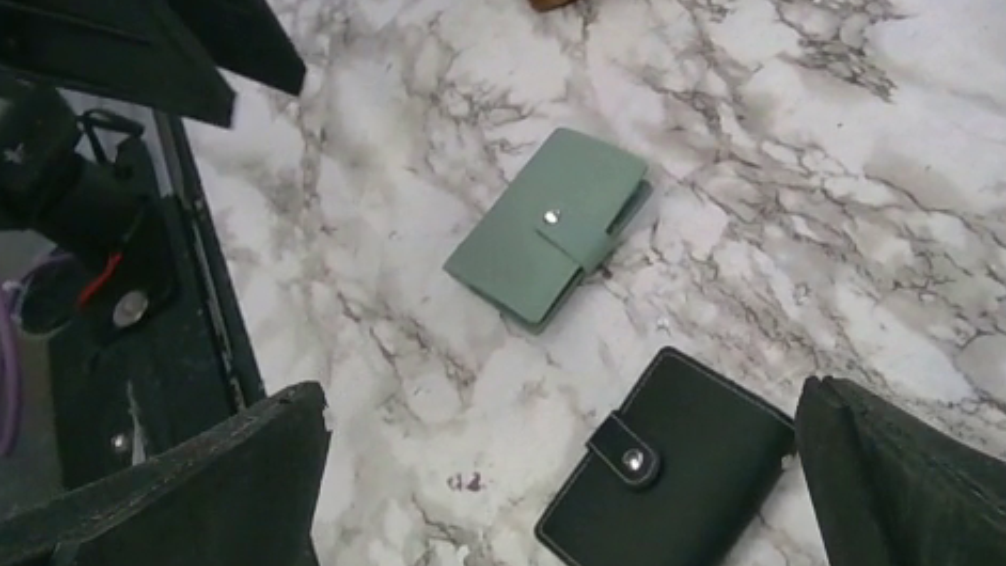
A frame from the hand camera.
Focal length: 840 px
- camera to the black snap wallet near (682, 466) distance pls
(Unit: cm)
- 35.4 cm
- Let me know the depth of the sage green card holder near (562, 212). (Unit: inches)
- 17.6 in
